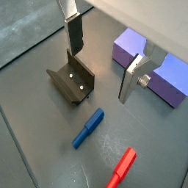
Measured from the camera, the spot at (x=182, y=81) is 30.2 cm away.
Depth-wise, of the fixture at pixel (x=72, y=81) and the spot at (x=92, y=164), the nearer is the spot at (x=92, y=164).
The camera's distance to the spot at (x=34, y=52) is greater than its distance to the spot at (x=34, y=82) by 6.1 cm.
